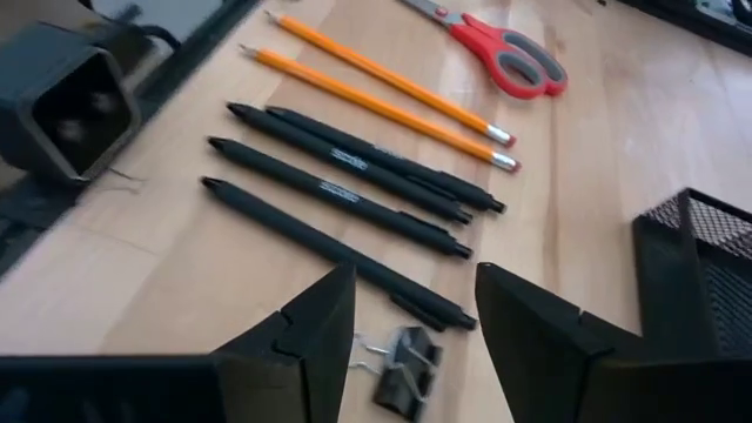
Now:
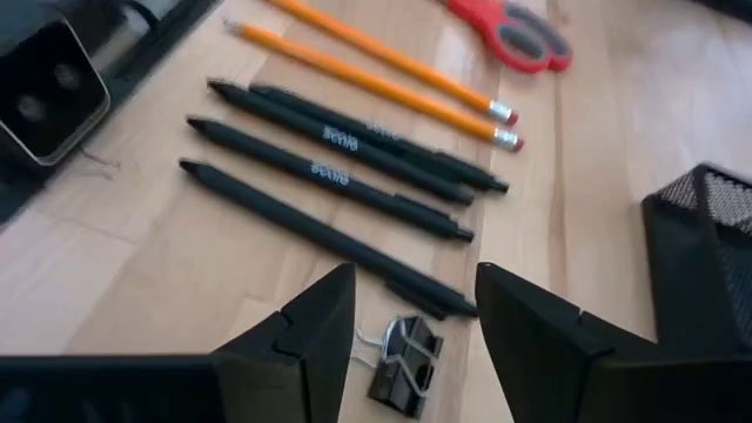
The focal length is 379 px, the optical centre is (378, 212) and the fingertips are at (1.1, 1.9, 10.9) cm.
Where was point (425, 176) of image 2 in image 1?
[428, 196]
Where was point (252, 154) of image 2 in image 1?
[267, 172]
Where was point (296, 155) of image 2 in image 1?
[307, 173]
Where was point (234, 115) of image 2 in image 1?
[250, 136]
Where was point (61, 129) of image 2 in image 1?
[95, 150]
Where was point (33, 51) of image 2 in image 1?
[75, 82]
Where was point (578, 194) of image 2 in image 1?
[571, 216]
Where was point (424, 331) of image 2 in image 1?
[425, 341]
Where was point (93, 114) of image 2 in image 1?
[122, 135]
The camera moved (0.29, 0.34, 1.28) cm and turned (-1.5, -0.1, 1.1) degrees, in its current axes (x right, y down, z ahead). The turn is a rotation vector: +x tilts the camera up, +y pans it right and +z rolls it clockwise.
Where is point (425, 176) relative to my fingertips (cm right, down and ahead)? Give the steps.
Same point in image 1: (428, 196)
Lens distortion: small
Without the rotation = (428, 196) rotated by (1.5, 0.1, -1.1) degrees = (428, 185)
Parallax in y = 185 - 176 = 9 px, too small to triangulate
Depth by eye ≈ 18.9 cm
Right of the camera = (x - centre x) × depth / focal length = (425 - 378) × 18.9 / 379 = 2.3 cm
Down from the camera = (y - centre y) × depth / focal length = (176 - 212) × 18.9 / 379 = -1.8 cm
From the fingertips = (right, down, depth) - fingertips = (2.3, -1.8, 18.9) - (1.1, 1.9, 10.9) = (1.2, -3.7, 8.0) cm
Between the fingers? no
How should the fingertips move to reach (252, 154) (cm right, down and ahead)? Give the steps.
Same point in image 1: (267, 172)
Lens distortion: small
Without the rotation = (267, 172) rotated by (1.5, 0.1, -1.1) degrees = (267, 164)
Parallax in x = 267 - 252 = 15 px
Pixels from centre = 267 - 378 = -111 px
Depth = (focal length × move right - pixels from centre × move ahead) / parallax = (379 × 0.29 - (-111) × 1.28) / 15 = (109.91 - (-142.08)) / 15 = 251.99 / 15 = 16.8 cm
Right of the camera = (x - centre x) × depth / focal length = (252 - 378) × 16.8 / 379 = -5.6 cm
Down from the camera = (y - centre y) × depth / focal length = (154 - 212) × 16.8 / 379 = -2.6 cm
From the fingertips = (right, down, depth) - fingertips = (-5.6, -2.6, 16.8) - (1.1, 1.9, 10.9) = (-6.7, -4.5, 5.9) cm
Between the fingers? no
